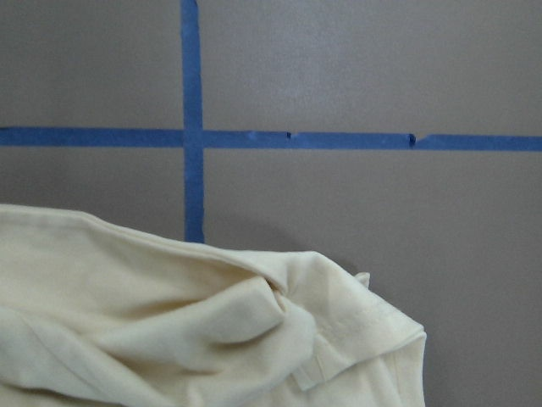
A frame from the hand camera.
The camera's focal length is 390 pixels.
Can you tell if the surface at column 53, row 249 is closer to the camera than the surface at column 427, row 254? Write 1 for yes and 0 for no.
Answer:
1
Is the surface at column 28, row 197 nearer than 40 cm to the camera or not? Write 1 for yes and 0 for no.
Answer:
1
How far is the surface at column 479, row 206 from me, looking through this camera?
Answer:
Approximately 23.4 cm
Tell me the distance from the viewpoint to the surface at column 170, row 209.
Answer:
Approximately 19.9 cm
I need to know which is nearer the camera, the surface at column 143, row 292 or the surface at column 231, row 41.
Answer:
The surface at column 143, row 292
